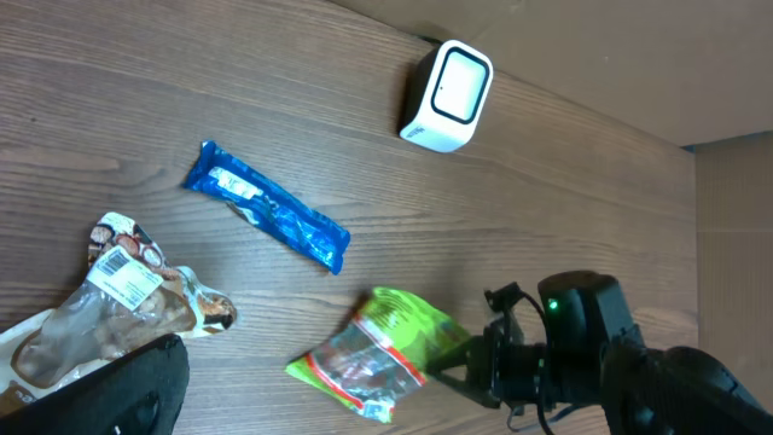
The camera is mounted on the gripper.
Please estimate the fingertips' distance from the blue packet @ (221, 177).

about 0.358 m

